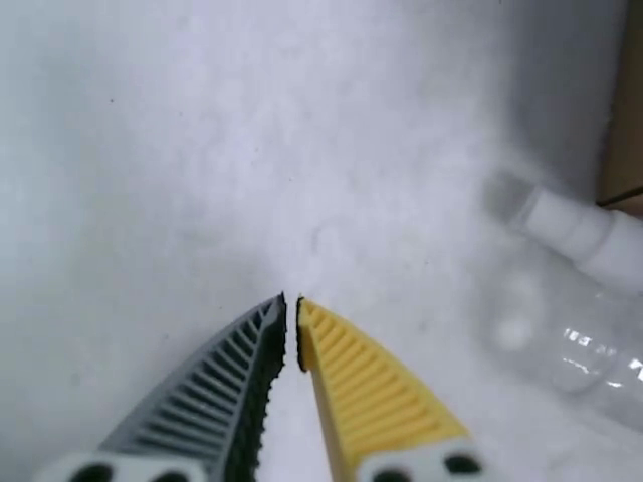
Taking depth into account, the spot at pixel <523, 258> and the spot at pixel <407, 232> are 4.0cm apart.
The actual distance between the spot at pixel <124, 117> and the spot at pixel <227, 93> is close to 4.1cm.
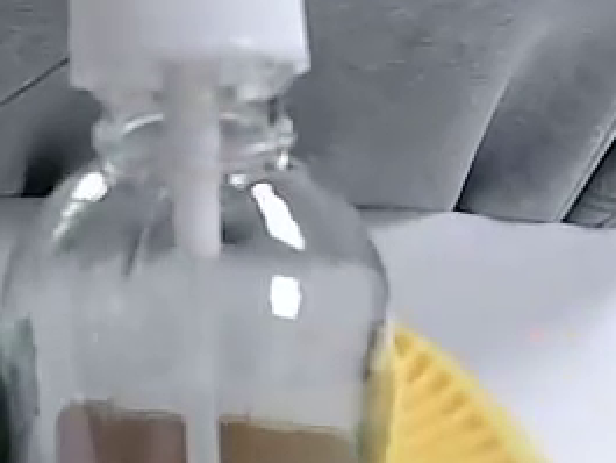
Taking depth into account, the spot at pixel <270, 436> and the spot at pixel <312, 364> are 0.8cm apart.
The actual distance between the spot at pixel <291, 324> and the spot at pixel <170, 22> is close to 3.0cm.
